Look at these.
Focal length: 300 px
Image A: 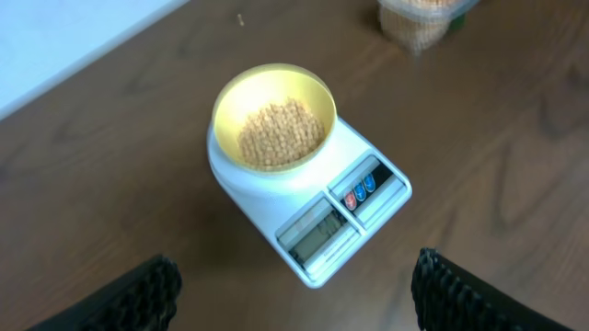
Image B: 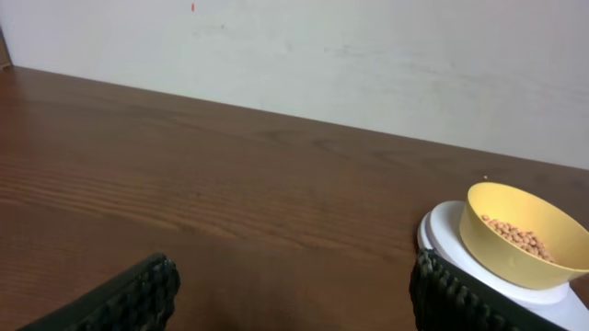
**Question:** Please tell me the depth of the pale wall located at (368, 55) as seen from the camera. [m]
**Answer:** 0.548 m

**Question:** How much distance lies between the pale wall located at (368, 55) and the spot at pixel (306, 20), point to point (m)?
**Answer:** 0.129 m

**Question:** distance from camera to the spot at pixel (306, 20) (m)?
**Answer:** 0.519 m

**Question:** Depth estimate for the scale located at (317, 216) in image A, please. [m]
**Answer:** 0.306 m

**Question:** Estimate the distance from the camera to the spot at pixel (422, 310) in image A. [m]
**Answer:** 0.091 m

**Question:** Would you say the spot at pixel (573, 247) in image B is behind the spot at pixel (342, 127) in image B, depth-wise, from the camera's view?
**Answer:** no

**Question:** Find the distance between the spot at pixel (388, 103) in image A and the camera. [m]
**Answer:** 0.388 m

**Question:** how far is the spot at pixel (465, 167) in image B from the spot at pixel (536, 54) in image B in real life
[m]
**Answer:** 0.243 m

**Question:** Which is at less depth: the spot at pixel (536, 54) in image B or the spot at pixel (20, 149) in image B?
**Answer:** the spot at pixel (20, 149) in image B

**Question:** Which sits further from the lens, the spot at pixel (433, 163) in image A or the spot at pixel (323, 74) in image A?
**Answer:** the spot at pixel (323, 74) in image A

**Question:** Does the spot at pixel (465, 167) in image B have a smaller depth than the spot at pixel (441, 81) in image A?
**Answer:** no

